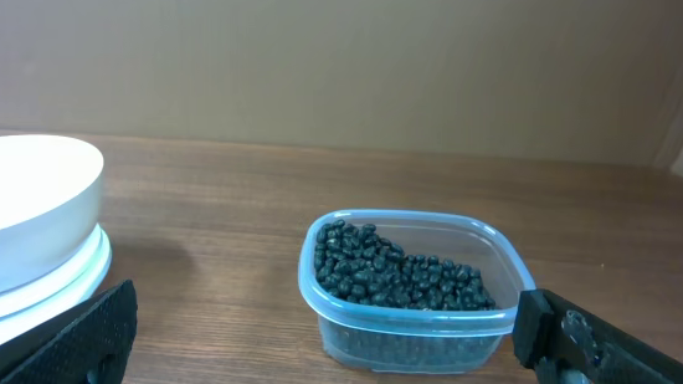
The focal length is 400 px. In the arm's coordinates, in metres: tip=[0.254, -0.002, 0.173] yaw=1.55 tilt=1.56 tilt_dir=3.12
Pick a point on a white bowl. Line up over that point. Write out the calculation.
White bowl: pixel (20, 180)
Where the gripper would land: below the image
Gap right in the image ≈ -0.282 m
Gap up in the image ≈ 0.251 m
Image right, in the arm's axes = (cos(yaw), sin(yaw)) = (cos(1.55), sin(1.55)) = (0.021, 1.000)
Image up, in the arm's axes = (-sin(yaw), cos(yaw)) = (-1.000, 0.021)
Move = gap right * image right + gap up * image up = -0.282 * (0.021, 1.000) + 0.251 * (-1.000, 0.021) = (-0.257, -0.277) m
Goal = tip + move = (0.254, -0.002) + (-0.257, -0.277) = (-0.003, -0.279) m
Distance to move = sqrt((-0.257)^2 + (-0.277)^2) = 0.378 m
Already lined up (within 0.02 m)? 0.378 >= 0.02, so no
